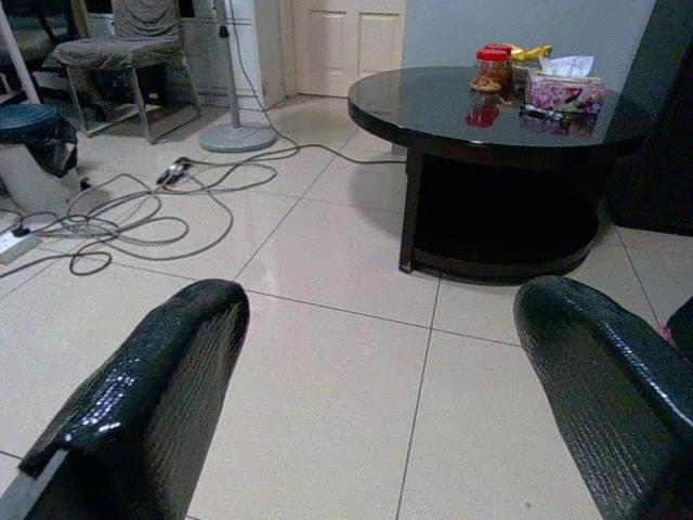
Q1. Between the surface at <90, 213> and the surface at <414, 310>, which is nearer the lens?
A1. the surface at <414, 310>

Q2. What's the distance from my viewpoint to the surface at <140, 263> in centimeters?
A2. 122.3 cm

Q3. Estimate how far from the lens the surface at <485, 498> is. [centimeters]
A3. 73.8 cm

